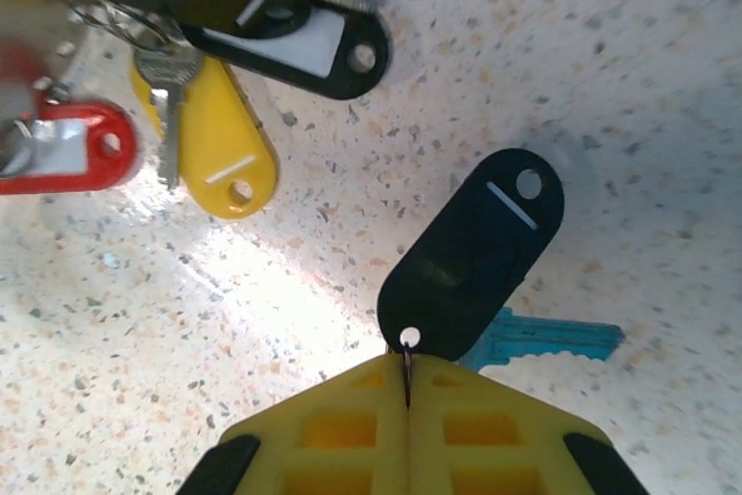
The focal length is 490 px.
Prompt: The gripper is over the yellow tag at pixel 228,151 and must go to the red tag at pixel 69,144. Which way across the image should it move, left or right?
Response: Left.

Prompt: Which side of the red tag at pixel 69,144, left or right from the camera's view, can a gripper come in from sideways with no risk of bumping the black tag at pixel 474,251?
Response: Left.

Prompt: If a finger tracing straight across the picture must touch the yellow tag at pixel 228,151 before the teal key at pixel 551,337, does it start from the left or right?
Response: Left.

